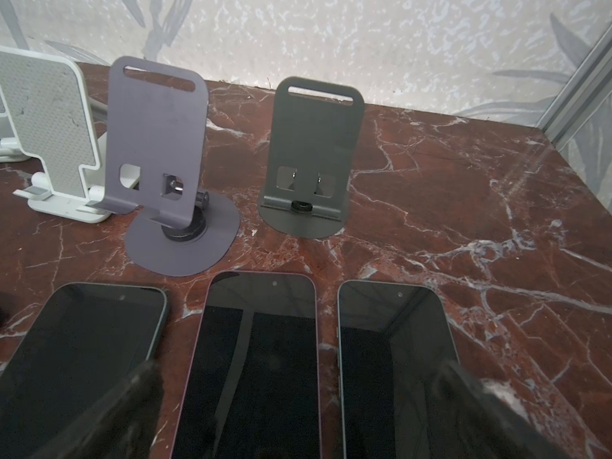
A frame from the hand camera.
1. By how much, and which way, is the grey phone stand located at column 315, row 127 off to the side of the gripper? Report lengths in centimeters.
Right by 1.5cm
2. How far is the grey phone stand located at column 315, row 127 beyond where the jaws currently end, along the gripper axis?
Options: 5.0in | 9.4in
5.0in
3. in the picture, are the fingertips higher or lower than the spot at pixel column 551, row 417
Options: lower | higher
higher
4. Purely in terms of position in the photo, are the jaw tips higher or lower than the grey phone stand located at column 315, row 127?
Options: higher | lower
lower
